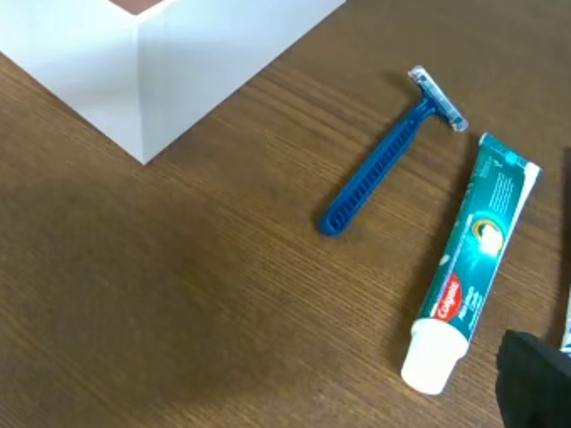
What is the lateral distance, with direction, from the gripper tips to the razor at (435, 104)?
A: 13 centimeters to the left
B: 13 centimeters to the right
B
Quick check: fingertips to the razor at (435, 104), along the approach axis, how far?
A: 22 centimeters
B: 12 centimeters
A
